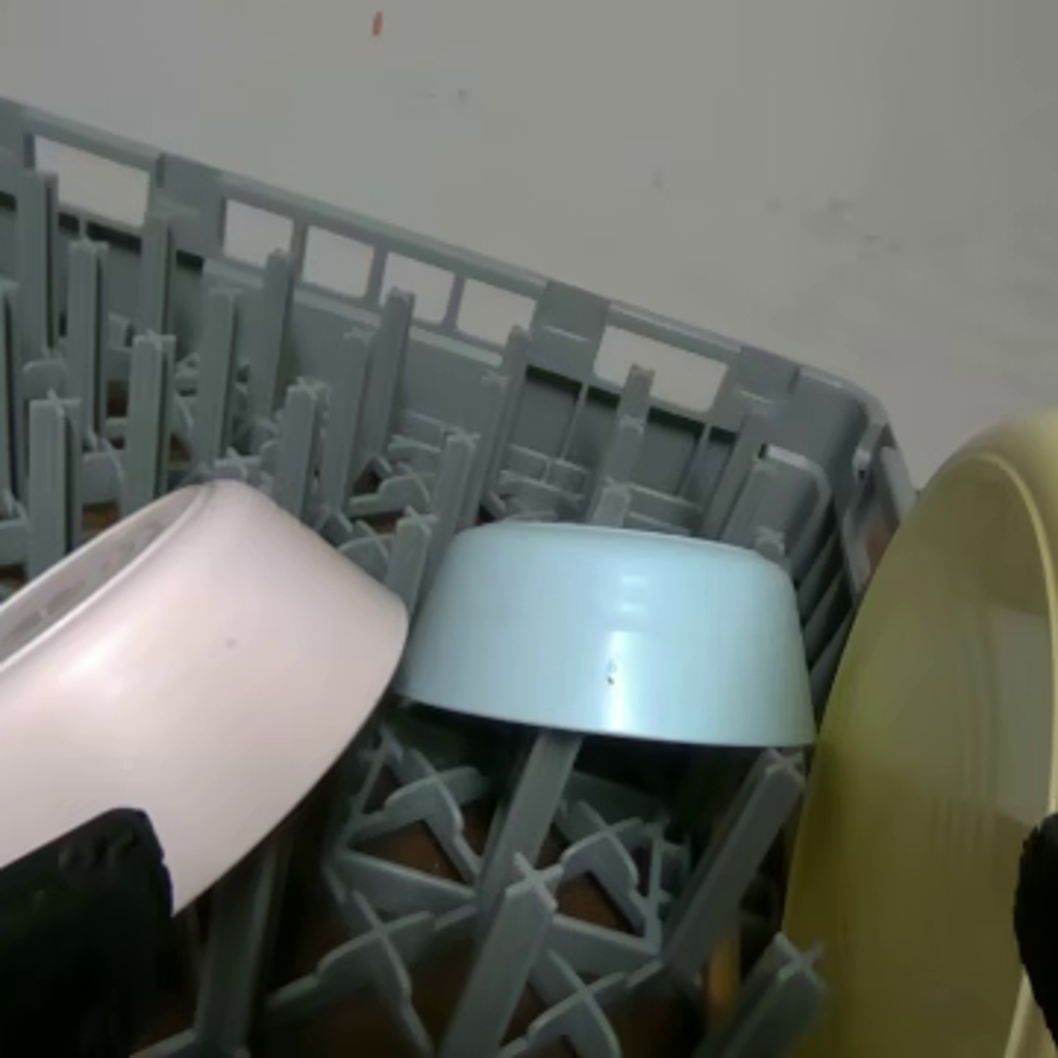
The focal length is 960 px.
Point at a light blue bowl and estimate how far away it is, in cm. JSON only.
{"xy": [592, 630], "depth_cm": 22.3}
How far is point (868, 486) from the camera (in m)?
0.399
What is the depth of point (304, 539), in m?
0.209
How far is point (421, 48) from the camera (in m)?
0.528
